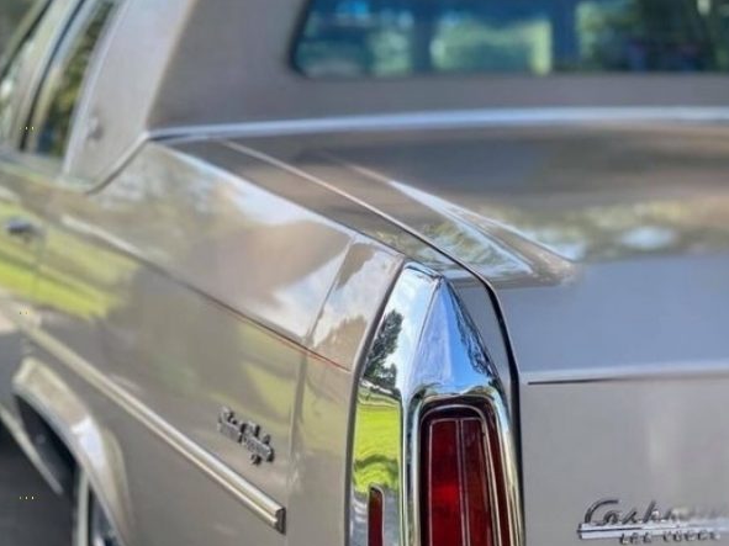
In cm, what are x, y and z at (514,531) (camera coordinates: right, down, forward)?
(20, 34, 186)

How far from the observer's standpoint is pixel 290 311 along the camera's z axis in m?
2.18

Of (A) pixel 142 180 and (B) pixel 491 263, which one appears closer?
(B) pixel 491 263

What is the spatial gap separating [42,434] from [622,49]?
1996mm

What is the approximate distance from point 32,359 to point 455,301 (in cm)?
196

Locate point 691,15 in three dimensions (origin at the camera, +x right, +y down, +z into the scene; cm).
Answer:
(98, -77, 434)

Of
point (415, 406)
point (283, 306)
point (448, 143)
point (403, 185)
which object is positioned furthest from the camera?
point (448, 143)

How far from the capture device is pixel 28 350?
3646 millimetres

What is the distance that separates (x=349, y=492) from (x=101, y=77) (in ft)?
6.68

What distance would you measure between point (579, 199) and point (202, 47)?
129 centimetres

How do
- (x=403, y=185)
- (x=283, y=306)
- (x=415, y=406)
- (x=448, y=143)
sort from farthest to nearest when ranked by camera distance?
(x=448, y=143) > (x=403, y=185) > (x=283, y=306) > (x=415, y=406)

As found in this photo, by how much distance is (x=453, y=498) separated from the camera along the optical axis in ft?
6.11

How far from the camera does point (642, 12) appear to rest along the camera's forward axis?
4291 millimetres

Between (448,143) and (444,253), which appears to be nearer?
(444,253)

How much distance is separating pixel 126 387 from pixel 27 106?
188 centimetres

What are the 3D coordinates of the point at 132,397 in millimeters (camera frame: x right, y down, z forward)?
(-448, 241, 2775)

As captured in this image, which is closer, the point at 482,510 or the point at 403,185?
the point at 482,510

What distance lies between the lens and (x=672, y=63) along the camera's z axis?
4.27 meters

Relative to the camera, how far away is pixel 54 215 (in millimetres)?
3488

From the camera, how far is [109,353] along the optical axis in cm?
293

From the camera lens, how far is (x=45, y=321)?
3.47 metres

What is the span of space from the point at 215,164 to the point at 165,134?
0.51m

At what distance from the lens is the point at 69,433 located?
10.2ft
